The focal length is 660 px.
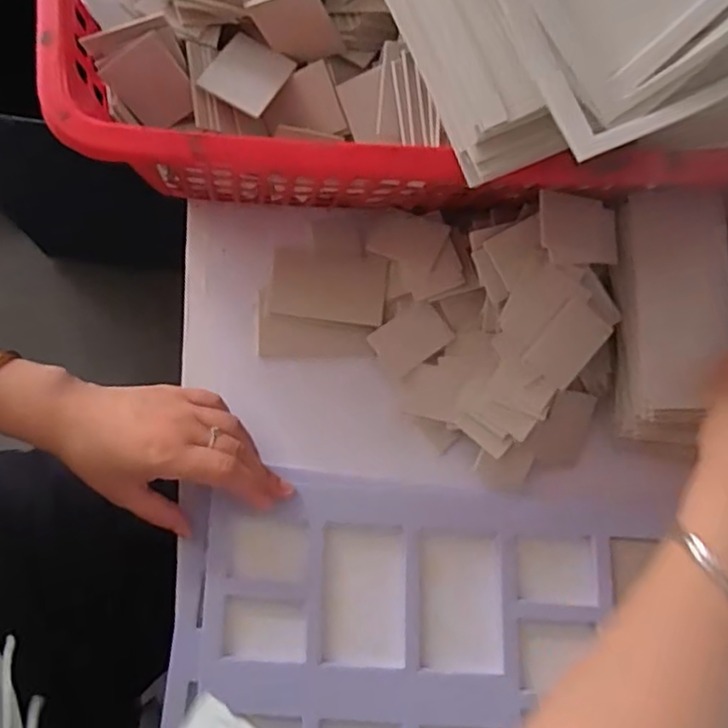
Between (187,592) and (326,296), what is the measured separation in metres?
0.233

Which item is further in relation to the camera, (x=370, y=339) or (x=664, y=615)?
(x=370, y=339)

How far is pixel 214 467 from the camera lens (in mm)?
414

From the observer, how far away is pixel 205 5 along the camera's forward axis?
0.377 meters

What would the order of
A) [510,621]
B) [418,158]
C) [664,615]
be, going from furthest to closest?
[510,621]
[418,158]
[664,615]

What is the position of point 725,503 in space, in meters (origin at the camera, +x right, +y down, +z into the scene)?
(0.163, 0.063, 0.335)

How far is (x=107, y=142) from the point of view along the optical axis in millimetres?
330

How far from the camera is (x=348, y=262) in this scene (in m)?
0.505

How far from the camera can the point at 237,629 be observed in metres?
0.445

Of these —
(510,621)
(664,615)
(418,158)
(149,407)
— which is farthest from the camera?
(510,621)

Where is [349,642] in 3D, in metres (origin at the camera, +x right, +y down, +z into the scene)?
(-0.012, 0.184, 0.453)

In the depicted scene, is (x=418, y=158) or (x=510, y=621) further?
(x=510, y=621)

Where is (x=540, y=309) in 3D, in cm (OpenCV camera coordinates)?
(11.4, -3.7, 45.7)

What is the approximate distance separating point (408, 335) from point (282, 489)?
0.479 feet

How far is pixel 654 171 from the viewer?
0.392m

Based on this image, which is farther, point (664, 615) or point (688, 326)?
point (688, 326)

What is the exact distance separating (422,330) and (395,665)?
0.749ft

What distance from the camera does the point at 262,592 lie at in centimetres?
45.1

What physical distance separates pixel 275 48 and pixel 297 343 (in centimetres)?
20.8

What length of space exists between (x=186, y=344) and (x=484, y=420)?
22.2cm

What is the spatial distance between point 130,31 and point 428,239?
0.250 meters

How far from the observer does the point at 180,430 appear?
41.6cm

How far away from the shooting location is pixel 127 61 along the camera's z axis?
1.215 feet
